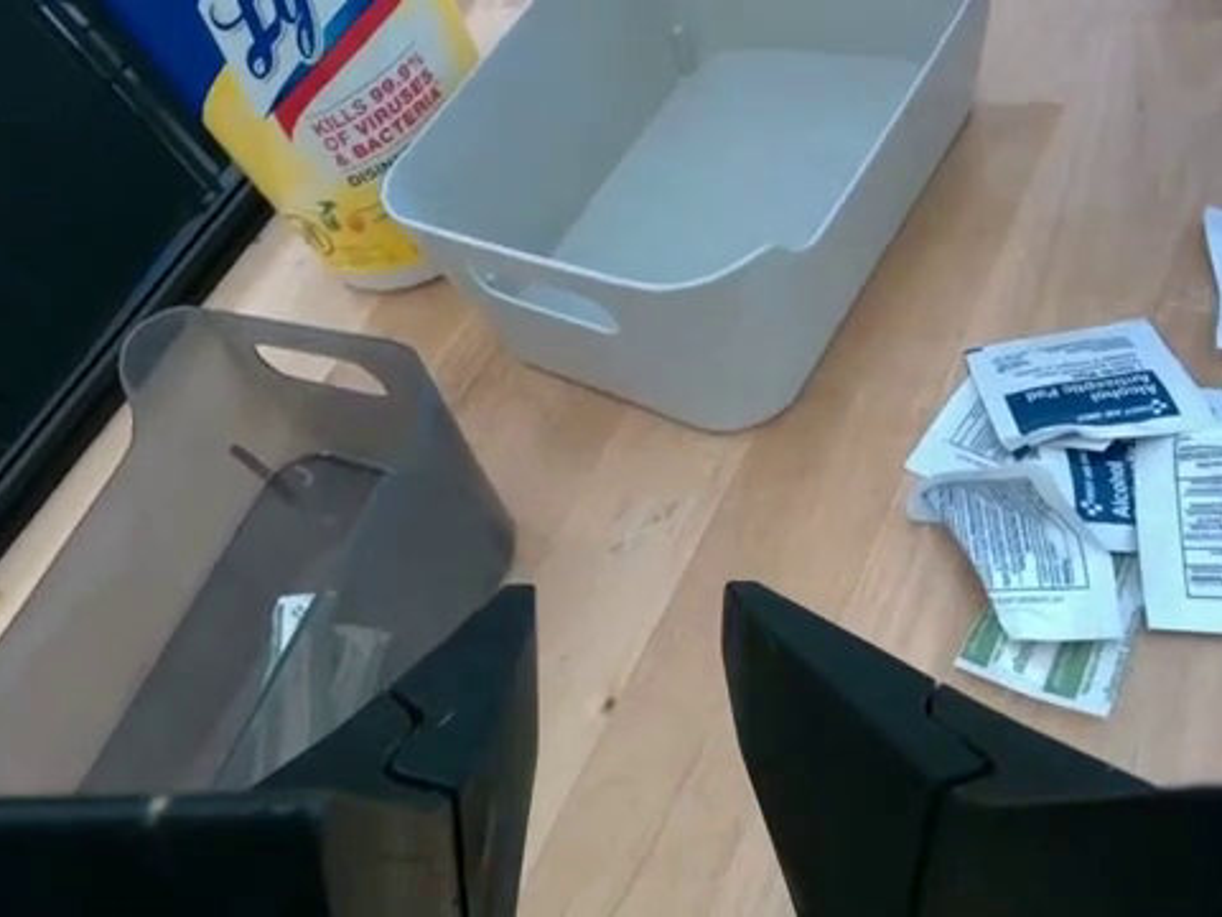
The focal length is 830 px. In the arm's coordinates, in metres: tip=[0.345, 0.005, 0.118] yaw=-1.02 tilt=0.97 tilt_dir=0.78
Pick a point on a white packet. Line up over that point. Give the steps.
White packet: pixel (1095, 383)
Where the gripper would land: (741, 803)
Gap right in the image ~ 0.111 m
Gap up in the image ~ 0.100 m
Image right, in the arm's axes = (cos(yaw), sin(yaw)) = (cos(-1.02), sin(-1.02)) = (0.523, -0.852)
Image up, in the arm's axes = (-sin(yaw), cos(yaw)) = (0.852, 0.523)
Move = gap right * image right + gap up * image up = 0.111 * (0.523, -0.852) + 0.100 * (0.852, 0.523) = (0.143, -0.042) m
New position = tip + move = (0.345, 0.005) + (0.143, -0.042) = (0.488, -0.037) m
Length of the move = sqrt(0.143**2 + (-0.042)**2) = 0.149 m
Already lined up (within 0.02 m)? 0.149 >= 0.02, so no
